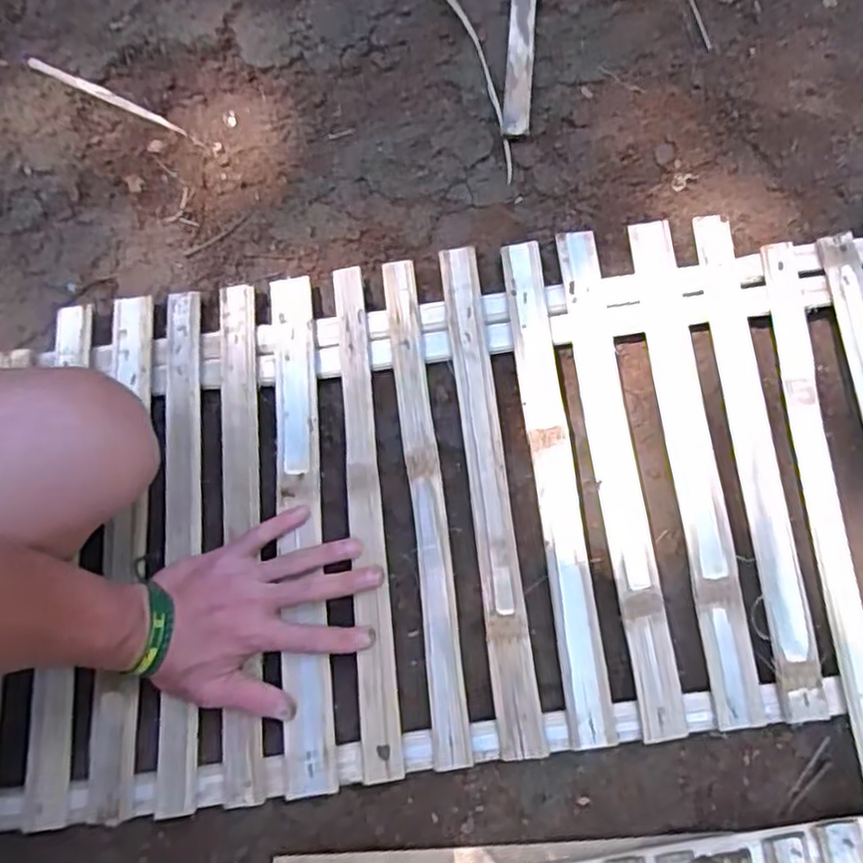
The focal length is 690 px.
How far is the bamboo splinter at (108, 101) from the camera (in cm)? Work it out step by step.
Endpoints: (26, 60), (188, 134)
True size ~ 18.0 cm
Apparent size = sqrt((188 - 26)**2 + (134 - 60)**2) = 178 px
Distance from the camera = focal length * true size / apparent size = 690 * 18.0 / 178 = 69.8 cm
